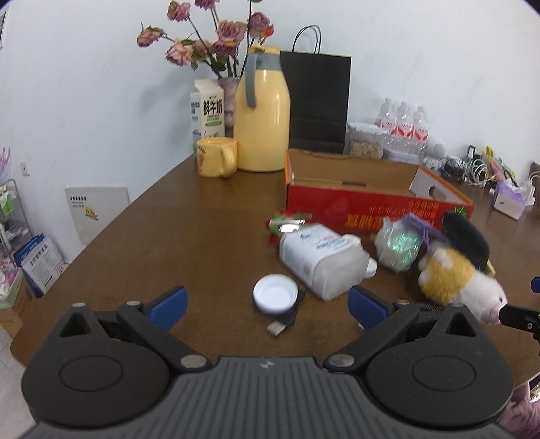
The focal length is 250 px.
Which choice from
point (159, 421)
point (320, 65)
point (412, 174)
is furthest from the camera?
point (320, 65)

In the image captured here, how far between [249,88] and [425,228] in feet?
1.41

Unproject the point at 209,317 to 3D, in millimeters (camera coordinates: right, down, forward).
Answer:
(-56, 87, 224)

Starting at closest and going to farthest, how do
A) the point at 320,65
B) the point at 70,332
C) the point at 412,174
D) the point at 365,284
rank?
the point at 70,332
the point at 365,284
the point at 412,174
the point at 320,65

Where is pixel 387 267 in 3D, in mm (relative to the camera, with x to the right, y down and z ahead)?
(152, 54, 293)

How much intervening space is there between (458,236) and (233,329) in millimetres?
247

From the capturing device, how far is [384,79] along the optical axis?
665mm

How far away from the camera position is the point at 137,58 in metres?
0.68

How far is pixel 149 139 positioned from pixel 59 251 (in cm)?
102.7

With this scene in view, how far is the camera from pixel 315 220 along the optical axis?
34.5cm

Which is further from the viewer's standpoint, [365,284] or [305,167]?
[305,167]

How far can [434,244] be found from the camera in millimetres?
242

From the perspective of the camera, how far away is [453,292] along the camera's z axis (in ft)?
0.65

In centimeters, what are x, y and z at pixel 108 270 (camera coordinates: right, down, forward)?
(-20.1, 5.7, 26.7)

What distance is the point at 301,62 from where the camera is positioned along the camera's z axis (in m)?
0.59

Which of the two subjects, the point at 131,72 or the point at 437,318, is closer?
the point at 437,318

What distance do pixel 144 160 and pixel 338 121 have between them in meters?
0.71

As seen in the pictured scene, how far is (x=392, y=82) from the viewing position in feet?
2.19

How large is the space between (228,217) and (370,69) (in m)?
0.68

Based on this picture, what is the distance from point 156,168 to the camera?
880 millimetres

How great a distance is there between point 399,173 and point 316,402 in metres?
0.59

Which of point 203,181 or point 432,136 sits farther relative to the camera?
point 432,136

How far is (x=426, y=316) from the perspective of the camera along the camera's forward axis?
8.1cm
